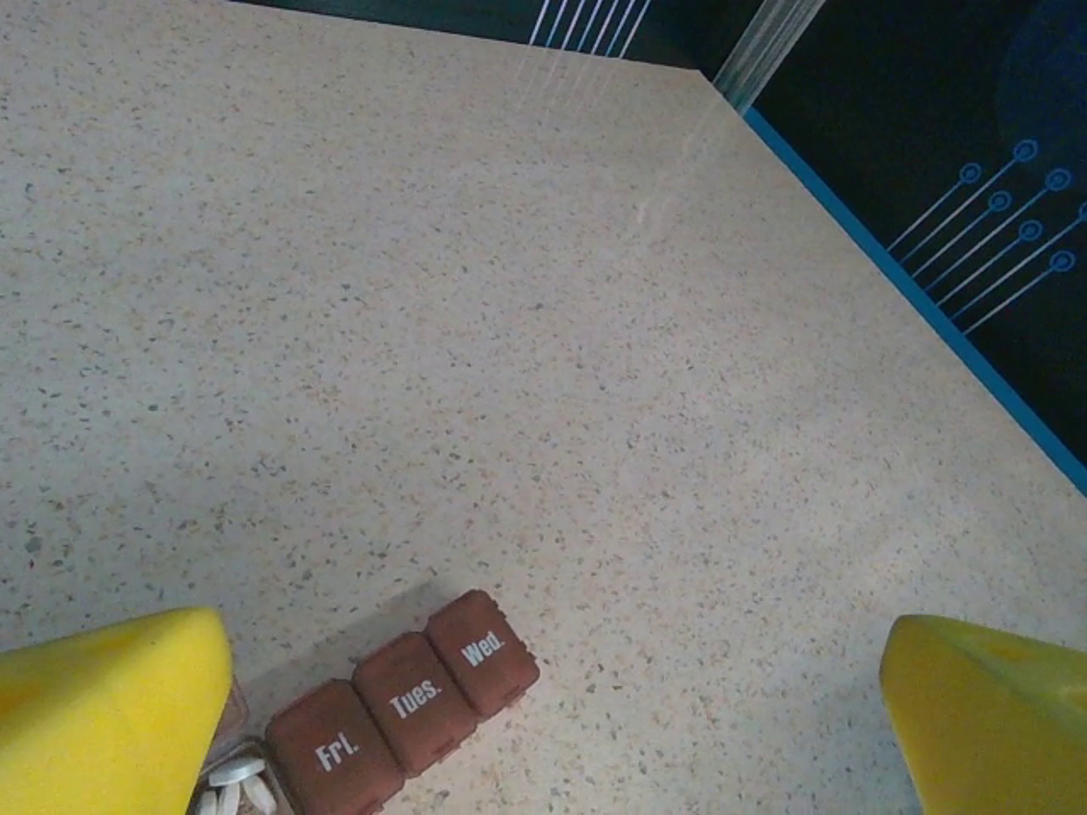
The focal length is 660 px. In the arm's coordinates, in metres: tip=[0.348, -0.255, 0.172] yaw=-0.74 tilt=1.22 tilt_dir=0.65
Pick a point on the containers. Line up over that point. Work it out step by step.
Containers: pixel (408, 705)
Where the gripper would land: (352, 803)
Offset right in the picture ≈ 0.013 m
Offset up in the picture ≈ 0.028 m
Picture right, in the arm's axes = (cos(yaw), sin(yaw)) = (cos(-0.74), sin(-0.74)) = (0.738, -0.674)
Picture up, in the arm's axes = (-sin(yaw), cos(yaw)) = (0.674, 0.738)
Move = offset right × picture right + offset up × picture up = 0.013 × (0.738, -0.674) + 0.028 × (0.674, 0.738) = (0.028, 0.012) m
Goal = tip + move = (0.348, -0.255) + (0.028, 0.012) = (0.376, -0.243) m
Distance to move = √(0.028² + 0.012²) = 0.030 m
Lined up before moving (within 0.02 m)? 0.030 ≥ 0.02, so no
